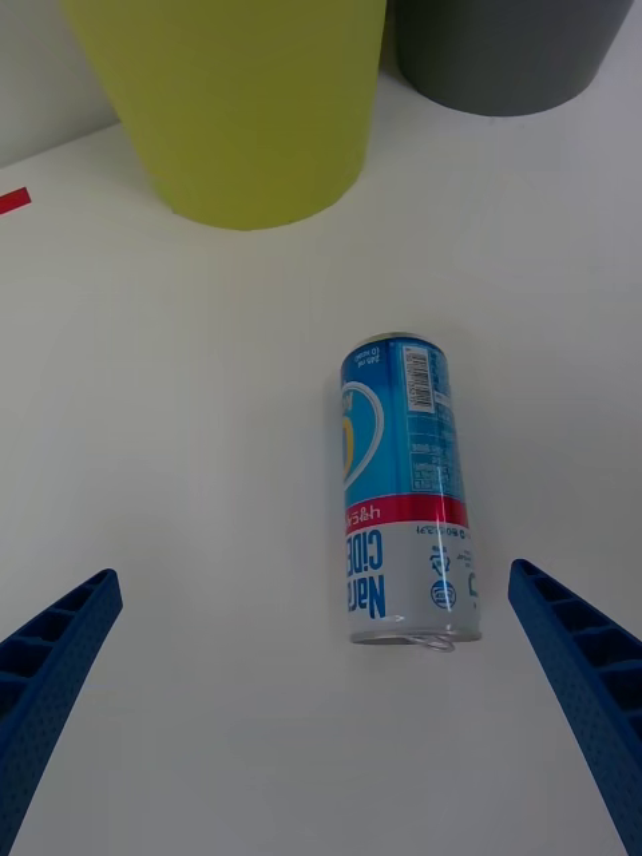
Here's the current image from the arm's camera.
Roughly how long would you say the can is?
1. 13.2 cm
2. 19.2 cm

1. 13.2 cm

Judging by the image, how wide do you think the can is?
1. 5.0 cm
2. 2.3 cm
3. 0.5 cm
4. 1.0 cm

1. 5.0 cm

